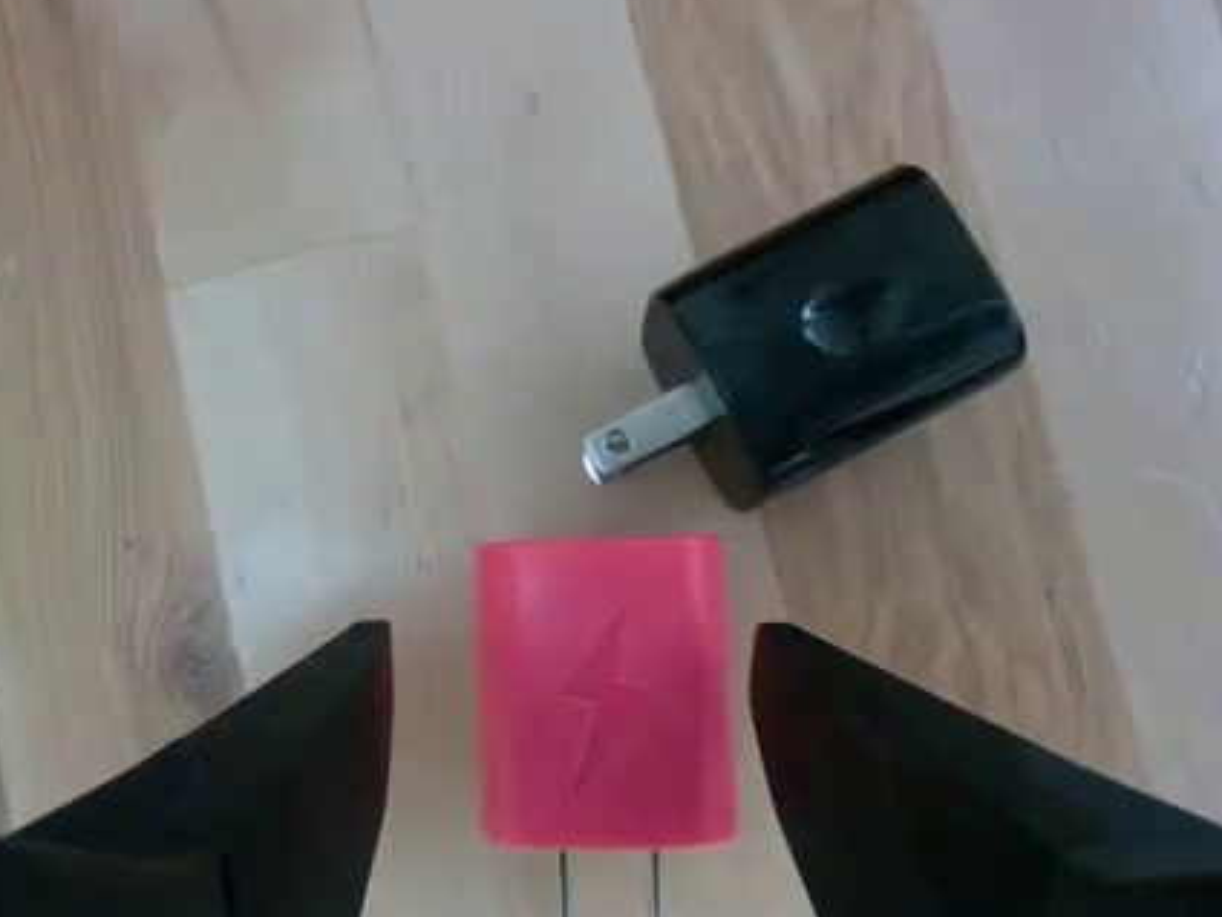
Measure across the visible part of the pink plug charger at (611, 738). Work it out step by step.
Real size ≈ 3.1 cm
Edge pixels: (483, 742), (731, 735)
Size in the image = sqrt((731 - 483)^2 + (742 - 735)^2) = 248 px
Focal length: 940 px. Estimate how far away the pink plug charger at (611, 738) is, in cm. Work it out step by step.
Depth = focal length * real size / size in the image = 940 * 3.1 / 248 = 11.8 cm
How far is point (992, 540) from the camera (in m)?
0.14
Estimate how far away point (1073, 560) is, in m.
0.14
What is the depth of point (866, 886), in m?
0.08
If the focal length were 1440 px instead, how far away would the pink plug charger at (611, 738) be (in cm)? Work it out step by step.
Depth = focal length * real size / size in the image = 1440 * 3.1 / 248 = 18.0 cm
